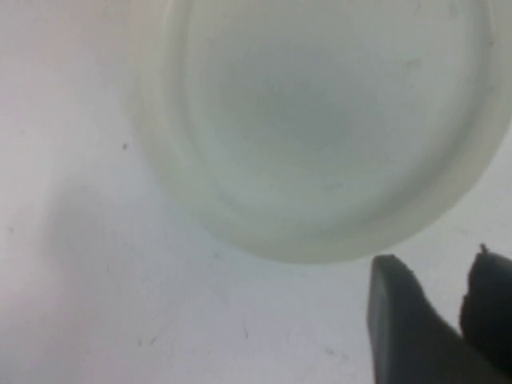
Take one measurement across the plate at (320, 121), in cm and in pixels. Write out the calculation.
Actual size ≈ 19.6 cm
Opposite edges: (138, 131), (505, 131)
Size in pixels = 505 - 138 = 367 px
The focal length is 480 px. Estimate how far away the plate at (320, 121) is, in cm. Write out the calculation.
Distance from the camera = focal length * actual size / size in pixels = 480 * 19.6 / 367 = 25.6 cm
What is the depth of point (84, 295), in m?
0.336
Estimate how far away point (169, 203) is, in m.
0.290
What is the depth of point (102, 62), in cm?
30.7
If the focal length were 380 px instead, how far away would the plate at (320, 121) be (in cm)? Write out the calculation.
Distance from the camera = focal length * actual size / size in pixels = 380 * 19.6 / 367 = 20.3 cm
